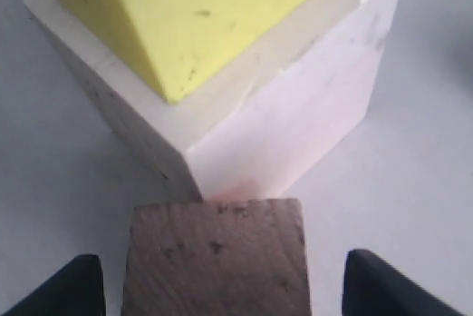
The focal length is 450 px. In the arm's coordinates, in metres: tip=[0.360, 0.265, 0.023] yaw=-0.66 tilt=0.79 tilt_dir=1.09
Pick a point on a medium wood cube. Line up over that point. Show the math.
Medium wood cube: pixel (217, 297)
Going straight down, the gripper lands at: (223, 287)
Error right in the picture ~ -0.002 m
Error up in the picture ~ -0.003 m
Picture right, in the arm's axes = (cos(yaw), sin(yaw)) = (cos(-0.66), sin(-0.66)) = (0.790, -0.613)
Picture up, in the arm's axes = (-sin(yaw), cos(yaw)) = (0.613, 0.790)
Move = error right * picture right + error up * picture up = -0.002 * (0.790, -0.613) + (-0.003) * (0.613, 0.790) = (-0.003, -0.001) m
Goal = tip + move = (0.360, 0.265) + (-0.003, -0.001) = (0.357, 0.264) m
Length of the move = sqrt((-0.003)**2 + (-0.001)**2) = 0.003 m
Already lined up (within 0.02 m)? 0.003 < 0.02, so yes
